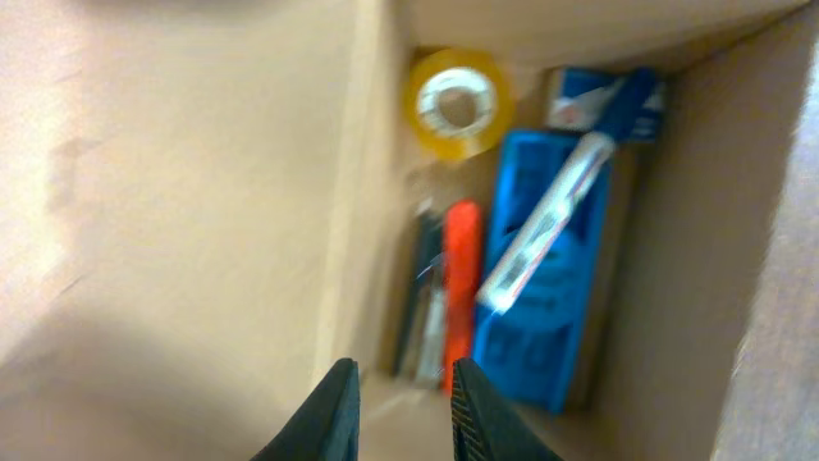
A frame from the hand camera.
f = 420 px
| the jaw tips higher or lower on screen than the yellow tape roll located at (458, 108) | lower |
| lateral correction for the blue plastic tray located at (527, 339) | right |
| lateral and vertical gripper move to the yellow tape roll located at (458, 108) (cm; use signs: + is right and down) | [+2.6, -3.3] |
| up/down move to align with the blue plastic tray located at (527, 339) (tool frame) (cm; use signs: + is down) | +7.3 |
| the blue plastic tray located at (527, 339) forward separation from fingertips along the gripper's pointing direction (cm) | 9.9 |
